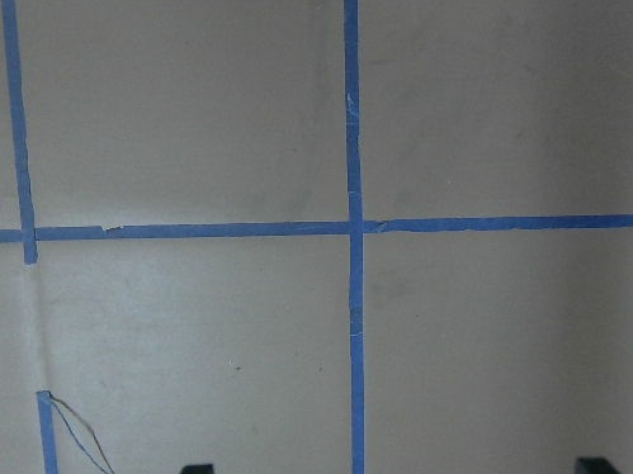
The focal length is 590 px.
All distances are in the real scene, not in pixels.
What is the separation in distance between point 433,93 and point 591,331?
225 mm

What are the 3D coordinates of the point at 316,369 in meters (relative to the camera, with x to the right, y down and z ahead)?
(0.000, 0.105, 0.465)

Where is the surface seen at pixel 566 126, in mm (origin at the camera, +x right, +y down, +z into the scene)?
(187, -83, 437)

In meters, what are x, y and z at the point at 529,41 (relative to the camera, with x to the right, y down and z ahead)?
(0.156, -0.143, 0.430)

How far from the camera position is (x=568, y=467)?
470 mm

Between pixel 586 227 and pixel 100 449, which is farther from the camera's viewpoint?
pixel 100 449

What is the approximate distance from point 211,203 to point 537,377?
0.29 metres

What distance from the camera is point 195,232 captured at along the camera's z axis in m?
0.45

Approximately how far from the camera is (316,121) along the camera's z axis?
1.446 feet

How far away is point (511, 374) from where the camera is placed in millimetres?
462

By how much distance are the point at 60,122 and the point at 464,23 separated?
0.30 m

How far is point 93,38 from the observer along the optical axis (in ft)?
1.44

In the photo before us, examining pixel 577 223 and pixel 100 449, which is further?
pixel 100 449

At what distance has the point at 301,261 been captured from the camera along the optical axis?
0.45 metres

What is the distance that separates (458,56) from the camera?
0.43 m

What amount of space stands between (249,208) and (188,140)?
6.7 centimetres

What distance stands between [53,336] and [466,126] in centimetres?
35.4

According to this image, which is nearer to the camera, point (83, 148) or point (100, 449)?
point (83, 148)

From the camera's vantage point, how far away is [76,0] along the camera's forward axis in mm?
435

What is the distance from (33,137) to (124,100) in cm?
7.3

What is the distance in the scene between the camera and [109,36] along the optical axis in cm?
43.7
